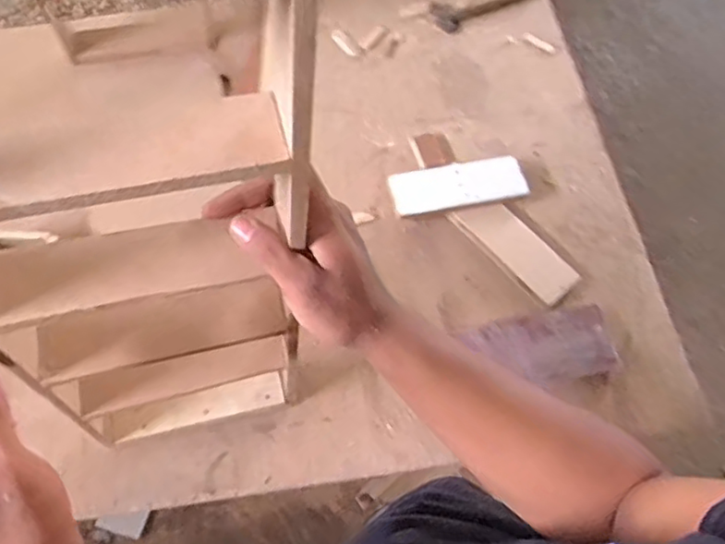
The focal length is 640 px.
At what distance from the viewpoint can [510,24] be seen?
3.446 feet

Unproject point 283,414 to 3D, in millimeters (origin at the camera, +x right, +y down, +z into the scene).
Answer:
(-91, 163, 742)

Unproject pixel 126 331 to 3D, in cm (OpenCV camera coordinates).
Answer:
(-19.0, 4.7, 51.1)

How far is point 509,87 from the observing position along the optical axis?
98.8cm

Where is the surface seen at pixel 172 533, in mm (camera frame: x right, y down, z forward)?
(-410, 561, 1386)

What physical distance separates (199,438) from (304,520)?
2.499 feet

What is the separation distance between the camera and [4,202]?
288mm

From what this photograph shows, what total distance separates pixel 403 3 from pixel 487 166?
0.351 meters

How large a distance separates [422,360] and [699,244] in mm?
1480

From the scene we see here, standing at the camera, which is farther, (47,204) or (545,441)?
(545,441)

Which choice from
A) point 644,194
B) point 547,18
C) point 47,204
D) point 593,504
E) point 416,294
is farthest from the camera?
point 644,194

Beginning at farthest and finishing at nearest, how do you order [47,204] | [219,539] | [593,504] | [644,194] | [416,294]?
[644,194] → [219,539] → [416,294] → [593,504] → [47,204]

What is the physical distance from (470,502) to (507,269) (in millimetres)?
380

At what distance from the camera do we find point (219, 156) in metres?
0.309

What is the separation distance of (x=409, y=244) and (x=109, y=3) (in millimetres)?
663

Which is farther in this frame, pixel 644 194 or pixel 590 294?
pixel 644 194

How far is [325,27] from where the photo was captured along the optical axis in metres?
0.997

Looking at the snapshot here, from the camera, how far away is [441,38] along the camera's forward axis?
3.382 ft

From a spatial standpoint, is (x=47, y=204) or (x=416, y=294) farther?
(x=416, y=294)

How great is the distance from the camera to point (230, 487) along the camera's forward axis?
0.722 metres

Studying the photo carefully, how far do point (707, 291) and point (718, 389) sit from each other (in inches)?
9.60

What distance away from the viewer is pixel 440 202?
34.00 inches

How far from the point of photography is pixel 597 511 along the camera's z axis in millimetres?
444
